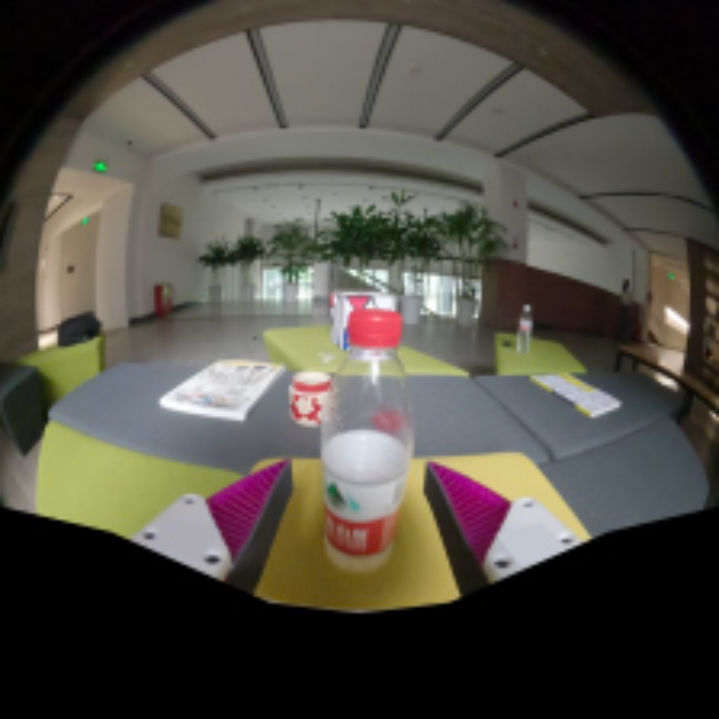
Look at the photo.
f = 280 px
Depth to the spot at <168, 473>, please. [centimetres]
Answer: 34.5 centimetres
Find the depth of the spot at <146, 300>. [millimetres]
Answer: 3831 millimetres
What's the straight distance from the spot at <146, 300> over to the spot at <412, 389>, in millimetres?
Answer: 5146 millimetres
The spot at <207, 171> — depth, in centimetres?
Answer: 440.9 centimetres
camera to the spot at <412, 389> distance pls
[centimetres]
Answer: 75.5 centimetres
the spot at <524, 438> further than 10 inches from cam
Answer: yes
